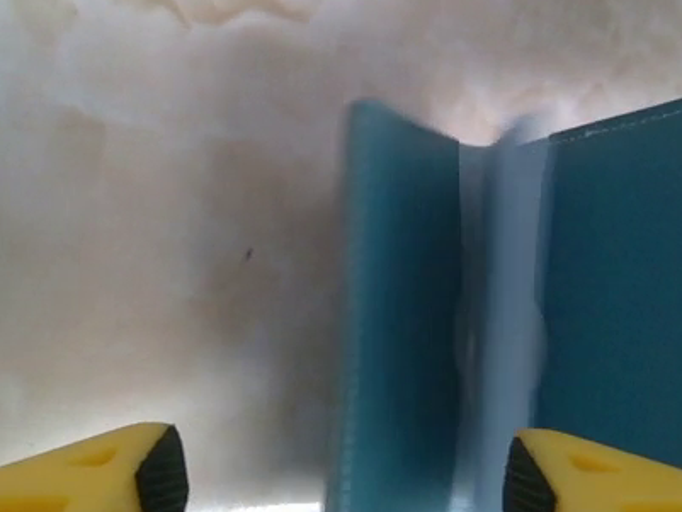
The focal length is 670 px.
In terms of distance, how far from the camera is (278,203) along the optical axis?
174mm

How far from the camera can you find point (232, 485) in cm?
16.4

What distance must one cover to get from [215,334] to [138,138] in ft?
0.163

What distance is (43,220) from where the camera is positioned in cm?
14.2

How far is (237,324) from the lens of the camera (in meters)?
0.166

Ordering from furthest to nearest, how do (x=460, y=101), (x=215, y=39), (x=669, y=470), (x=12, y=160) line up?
(x=460, y=101) → (x=215, y=39) → (x=12, y=160) → (x=669, y=470)

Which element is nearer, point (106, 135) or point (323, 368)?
point (106, 135)

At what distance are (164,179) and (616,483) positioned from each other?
0.117m

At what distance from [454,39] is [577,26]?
67 millimetres

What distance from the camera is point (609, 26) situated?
0.851ft

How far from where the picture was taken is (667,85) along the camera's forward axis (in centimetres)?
28.1

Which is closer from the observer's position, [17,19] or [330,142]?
[17,19]

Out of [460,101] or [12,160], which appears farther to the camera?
[460,101]

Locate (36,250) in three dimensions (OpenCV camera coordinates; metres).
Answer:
(-0.064, -0.001, 0.141)

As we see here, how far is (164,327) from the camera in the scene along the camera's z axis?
156 millimetres

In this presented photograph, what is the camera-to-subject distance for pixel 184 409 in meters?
0.158

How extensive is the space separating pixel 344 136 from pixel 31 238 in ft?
0.283

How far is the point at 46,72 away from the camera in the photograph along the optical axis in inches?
5.60

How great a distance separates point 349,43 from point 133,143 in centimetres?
7.1

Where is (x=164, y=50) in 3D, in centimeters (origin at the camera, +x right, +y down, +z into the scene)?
(-4.2, -4.9, 15.7)

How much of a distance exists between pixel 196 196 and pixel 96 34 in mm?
43

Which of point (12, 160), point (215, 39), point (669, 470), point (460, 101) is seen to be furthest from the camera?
point (460, 101)

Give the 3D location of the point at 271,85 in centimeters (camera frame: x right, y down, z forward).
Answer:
(-1.8, -4.5, 17.4)
